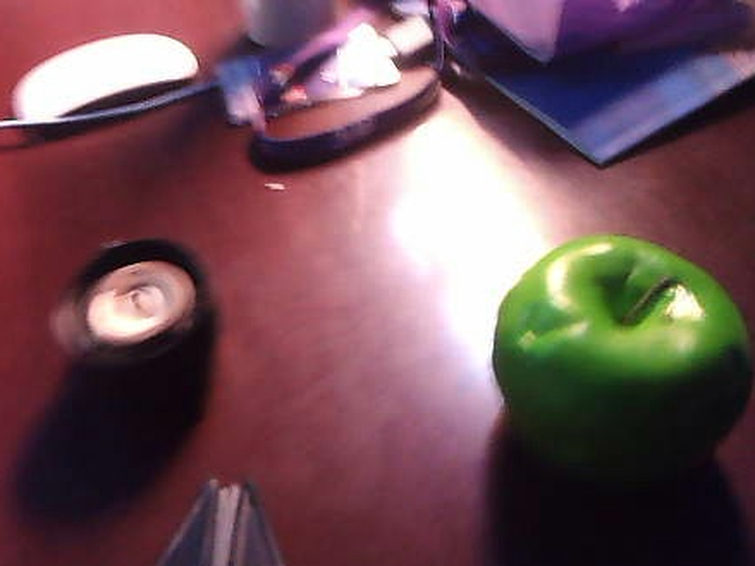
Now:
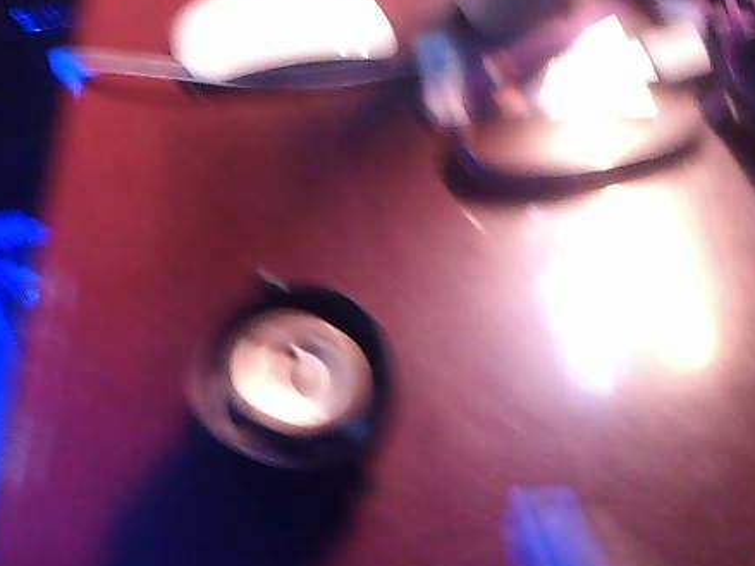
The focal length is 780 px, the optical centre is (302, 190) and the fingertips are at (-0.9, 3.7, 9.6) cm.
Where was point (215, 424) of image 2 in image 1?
[82, 354]
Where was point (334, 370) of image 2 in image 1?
[165, 291]
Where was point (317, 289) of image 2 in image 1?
[146, 240]
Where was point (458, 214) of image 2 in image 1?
[263, 185]
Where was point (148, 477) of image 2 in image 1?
[41, 422]
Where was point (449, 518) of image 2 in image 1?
[276, 390]
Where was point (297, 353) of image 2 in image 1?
[137, 288]
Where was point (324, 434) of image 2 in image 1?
[162, 335]
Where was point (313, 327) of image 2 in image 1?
[146, 267]
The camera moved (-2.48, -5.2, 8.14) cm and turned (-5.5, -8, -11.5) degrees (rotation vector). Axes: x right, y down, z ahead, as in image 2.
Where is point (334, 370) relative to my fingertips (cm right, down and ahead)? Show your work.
Same point in image 1: (165, 291)
Lens distortion: small
Corrected for the turn = (165, 291) rotated by (5.5, 8, 11.5) degrees = (266, 197)
Parallax in y = 197 - 370 = -173 px
Pixels from centre = 197 - 190 = 7 px
Depth = (focal length × move down - pixels from centre × move ahead) / parallax = (780 × (-5.2) - 7 × 8.14) / (-173) = (-4056 - 56.98) / (-173) = -4112.98 / (-173) = 23.8 cm
Right of the camera = (x - centre x) × depth / focal length = (334 - 302) × 23.8 / 780 = 1.0 cm
Down from the camera = (y - centre y) × depth / focal length = (370 - 190) × 23.8 / 780 = 5.5 cm
From the fingertips = (right, down, depth) - fingertips = (1.0, 5.5, 23.8) - (-0.9, 3.7, 9.6) = (1.9, 1.8, 14.2) cm
Would the fingertips close on that exact spot? no
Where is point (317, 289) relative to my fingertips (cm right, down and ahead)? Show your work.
Same point in image 1: (146, 240)
Lens distortion: small
Corrected for the turn = (146, 240) rotated by (5.5, 8, 11.5) degrees = (257, 144)
Parallax in y = 144 - 289 = -145 px
Pixels from centre = 144 - 190 = -46 px
Depth = (focal length × move down - pixels from centre × move ahead) / parallax = (780 × (-5.2) - (-46) × 8.14) / (-145) = (-4056 - (-374.44)) / (-145) = -3681.56 / (-145) = 25.4 cm
Right of the camera = (x - centre x) × depth / focal length = (317 - 302) × 25.4 / 780 = 0.5 cm
Down from the camera = (y - centre y) × depth / focal length = (289 - 190) × 25.4 / 780 = 3.2 cm
From the fingertips = (right, down, depth) - fingertips = (0.5, 3.2, 25.4) - (-0.9, 3.7, 9.6) = (1.4, -0.5, 15.8) cm
Would the fingertips close on that exact spot? no
